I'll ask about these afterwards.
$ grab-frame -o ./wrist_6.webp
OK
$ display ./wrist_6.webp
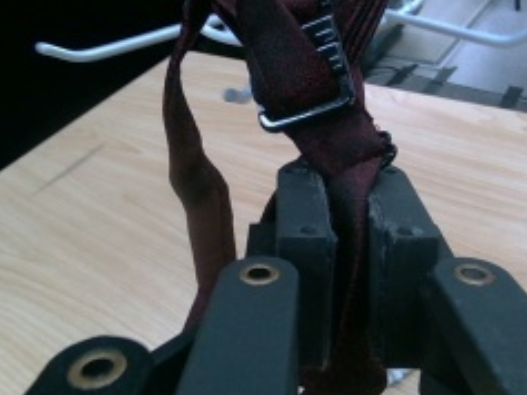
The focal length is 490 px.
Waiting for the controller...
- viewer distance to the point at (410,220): 8.0 centimetres
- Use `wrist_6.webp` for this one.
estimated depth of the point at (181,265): 37.5 centimetres
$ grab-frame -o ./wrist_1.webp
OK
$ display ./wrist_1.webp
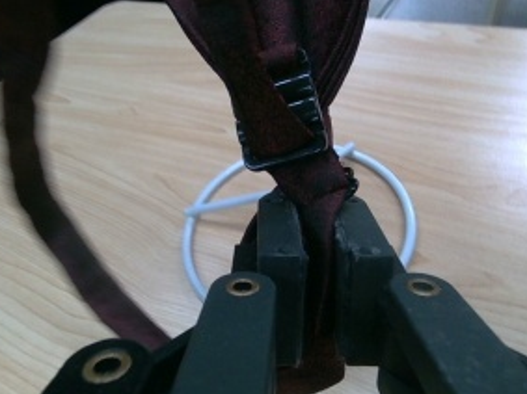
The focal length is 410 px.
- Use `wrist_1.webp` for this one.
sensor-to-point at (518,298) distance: 18.7 centimetres
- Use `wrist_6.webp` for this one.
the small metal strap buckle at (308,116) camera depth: 9.4 centimetres
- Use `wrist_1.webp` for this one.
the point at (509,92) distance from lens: 27.9 centimetres
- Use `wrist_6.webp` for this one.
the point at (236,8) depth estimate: 9.1 centimetres
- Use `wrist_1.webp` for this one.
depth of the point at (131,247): 25.4 centimetres
